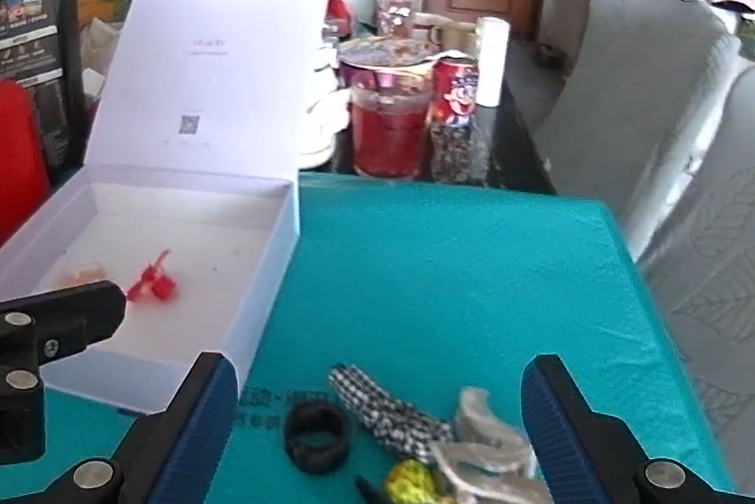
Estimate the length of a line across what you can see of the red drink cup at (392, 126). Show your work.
Real size: about 7.8 cm
Endpoints: (352, 123), (424, 129)
Apparent size = sqrt((424 - 352)^2 + (129 - 123)^2) = 72 px
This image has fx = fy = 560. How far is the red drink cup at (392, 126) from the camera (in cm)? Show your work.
Distance = focal length * real size / apparent size = 560 * 7.8 / 72 = 60.7 cm
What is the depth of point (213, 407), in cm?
9.9
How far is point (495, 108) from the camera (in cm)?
82.7
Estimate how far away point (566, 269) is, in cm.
46.9
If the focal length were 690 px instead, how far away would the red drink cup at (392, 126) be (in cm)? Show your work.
Distance = focal length * real size / apparent size = 690 * 7.8 / 72 = 74.8 cm
